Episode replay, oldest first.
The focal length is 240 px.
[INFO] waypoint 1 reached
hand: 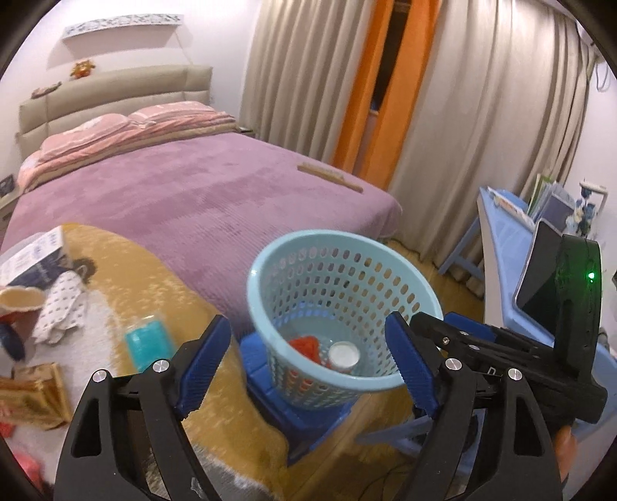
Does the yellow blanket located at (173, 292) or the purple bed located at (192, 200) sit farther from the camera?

The purple bed.

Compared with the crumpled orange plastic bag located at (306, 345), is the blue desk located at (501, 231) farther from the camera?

Yes.

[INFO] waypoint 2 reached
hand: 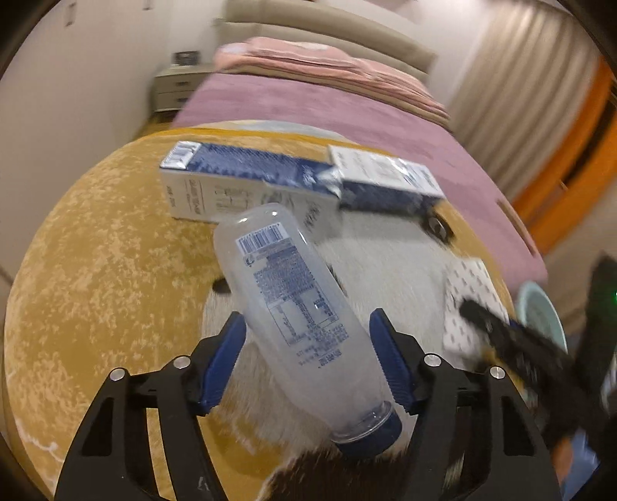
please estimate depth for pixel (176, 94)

53.0 inches.

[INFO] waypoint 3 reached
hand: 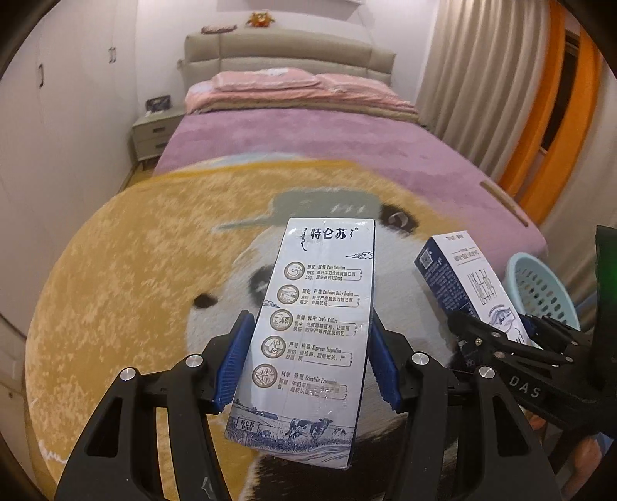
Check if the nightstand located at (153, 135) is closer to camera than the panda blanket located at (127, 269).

No.

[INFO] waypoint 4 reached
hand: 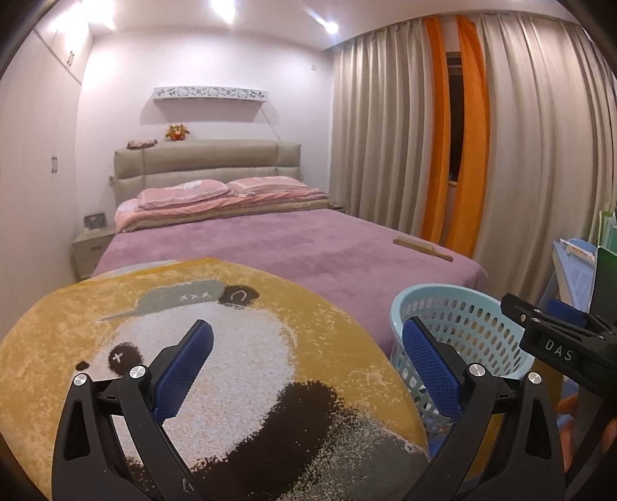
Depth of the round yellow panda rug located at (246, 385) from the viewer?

7.3 inches.

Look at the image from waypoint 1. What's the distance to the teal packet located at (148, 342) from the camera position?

5.4 inches.

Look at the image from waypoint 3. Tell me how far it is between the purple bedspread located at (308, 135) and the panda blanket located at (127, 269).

38.1 inches.

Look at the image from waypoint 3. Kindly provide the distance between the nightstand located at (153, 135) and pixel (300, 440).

85.1 inches.

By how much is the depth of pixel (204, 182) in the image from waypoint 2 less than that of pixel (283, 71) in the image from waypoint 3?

43.8 inches.

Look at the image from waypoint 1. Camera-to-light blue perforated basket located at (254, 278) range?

10.8 inches.

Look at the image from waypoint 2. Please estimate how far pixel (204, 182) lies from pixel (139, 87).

74.5 inches.

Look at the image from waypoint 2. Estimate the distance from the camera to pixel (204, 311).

5.8 inches.

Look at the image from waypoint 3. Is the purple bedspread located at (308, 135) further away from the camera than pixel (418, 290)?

Yes.

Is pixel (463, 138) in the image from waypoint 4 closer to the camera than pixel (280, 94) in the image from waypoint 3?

No.

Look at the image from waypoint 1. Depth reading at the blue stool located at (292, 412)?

15.0 inches.

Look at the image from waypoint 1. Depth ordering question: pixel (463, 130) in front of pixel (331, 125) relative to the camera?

Yes.

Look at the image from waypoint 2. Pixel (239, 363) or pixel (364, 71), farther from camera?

Pixel (364, 71).

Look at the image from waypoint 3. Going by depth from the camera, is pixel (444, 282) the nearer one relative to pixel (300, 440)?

No.

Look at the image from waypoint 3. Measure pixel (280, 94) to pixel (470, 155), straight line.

66.1 inches.

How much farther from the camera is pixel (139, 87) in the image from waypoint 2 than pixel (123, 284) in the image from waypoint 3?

34.7 inches.

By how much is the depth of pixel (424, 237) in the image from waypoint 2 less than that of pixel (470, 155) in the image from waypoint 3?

54.8 inches.

